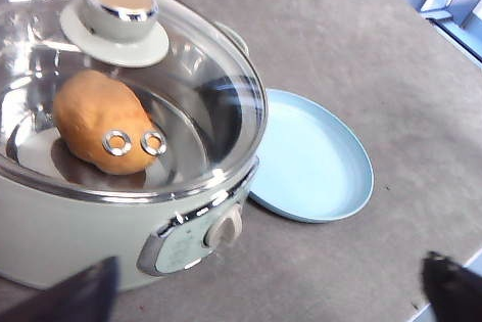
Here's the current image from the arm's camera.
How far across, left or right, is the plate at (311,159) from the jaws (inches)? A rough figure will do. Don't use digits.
two inches right
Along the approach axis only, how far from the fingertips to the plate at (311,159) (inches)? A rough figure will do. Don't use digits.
seventeen inches
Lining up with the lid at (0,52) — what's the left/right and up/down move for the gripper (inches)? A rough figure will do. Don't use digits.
eight inches left, one inch up
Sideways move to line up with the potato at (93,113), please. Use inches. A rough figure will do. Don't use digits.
five inches left
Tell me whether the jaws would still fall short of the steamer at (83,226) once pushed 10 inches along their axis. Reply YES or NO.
NO
